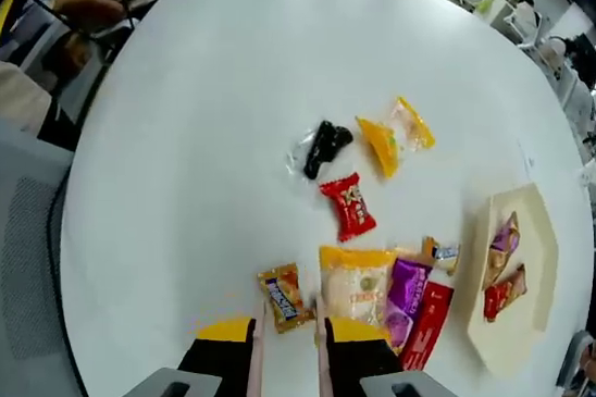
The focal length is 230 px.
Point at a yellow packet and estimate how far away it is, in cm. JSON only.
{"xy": [377, 133], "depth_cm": 15.7}
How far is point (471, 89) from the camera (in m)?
0.21
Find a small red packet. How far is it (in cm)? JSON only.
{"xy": [356, 220], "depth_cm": 15.3}
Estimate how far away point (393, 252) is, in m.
0.15
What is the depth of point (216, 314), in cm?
14.5
